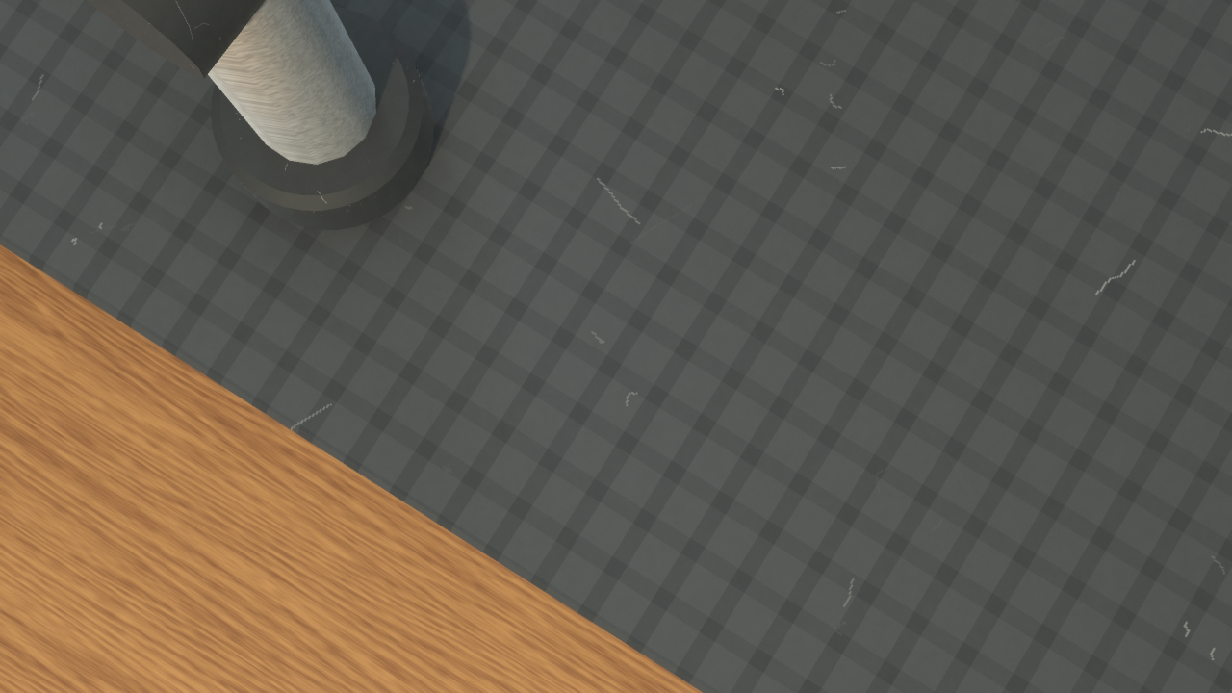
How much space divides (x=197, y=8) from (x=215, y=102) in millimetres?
170

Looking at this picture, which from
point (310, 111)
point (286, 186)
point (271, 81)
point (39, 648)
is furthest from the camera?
point (39, 648)

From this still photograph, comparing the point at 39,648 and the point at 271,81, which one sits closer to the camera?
the point at 271,81

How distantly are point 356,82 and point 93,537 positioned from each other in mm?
759

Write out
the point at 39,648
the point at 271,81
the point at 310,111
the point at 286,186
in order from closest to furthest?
the point at 271,81, the point at 310,111, the point at 286,186, the point at 39,648

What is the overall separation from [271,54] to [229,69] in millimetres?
15

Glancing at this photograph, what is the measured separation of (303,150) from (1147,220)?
28.1 cm

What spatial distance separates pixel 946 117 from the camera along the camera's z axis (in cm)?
56.0

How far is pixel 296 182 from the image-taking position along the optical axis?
0.53 m

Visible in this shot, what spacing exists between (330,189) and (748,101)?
146 mm

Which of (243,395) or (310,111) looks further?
(243,395)

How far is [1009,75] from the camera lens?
1.845ft

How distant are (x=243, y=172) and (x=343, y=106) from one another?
0.05 meters

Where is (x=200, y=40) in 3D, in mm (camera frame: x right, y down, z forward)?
(-95, -70, 373)

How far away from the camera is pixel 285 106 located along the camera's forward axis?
46.9cm

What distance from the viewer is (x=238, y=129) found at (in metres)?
0.53

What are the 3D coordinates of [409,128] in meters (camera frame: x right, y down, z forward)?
(-0.067, -0.071, 0.529)

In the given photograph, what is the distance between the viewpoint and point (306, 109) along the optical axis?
476 mm

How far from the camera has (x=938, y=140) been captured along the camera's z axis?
559 mm

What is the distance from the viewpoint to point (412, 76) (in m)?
0.53

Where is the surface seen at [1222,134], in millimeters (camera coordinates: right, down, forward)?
(207, -72, 557)

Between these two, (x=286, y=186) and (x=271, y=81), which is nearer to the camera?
(x=271, y=81)

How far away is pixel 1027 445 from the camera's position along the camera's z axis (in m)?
0.54
